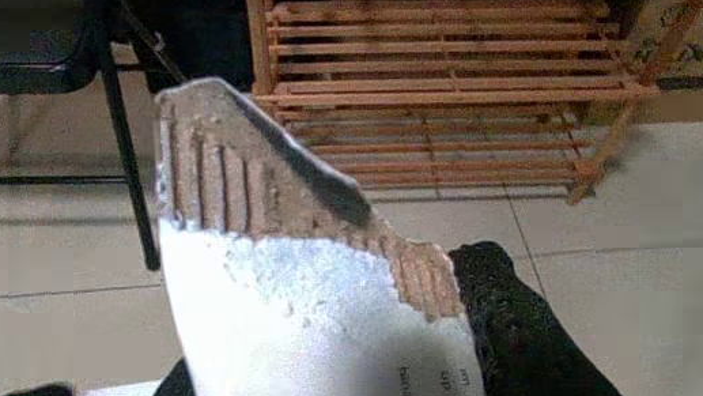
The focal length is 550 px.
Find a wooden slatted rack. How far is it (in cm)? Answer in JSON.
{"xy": [438, 41], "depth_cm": 84.2}
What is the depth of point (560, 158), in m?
1.014
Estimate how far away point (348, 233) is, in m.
0.065
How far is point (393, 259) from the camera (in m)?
0.065
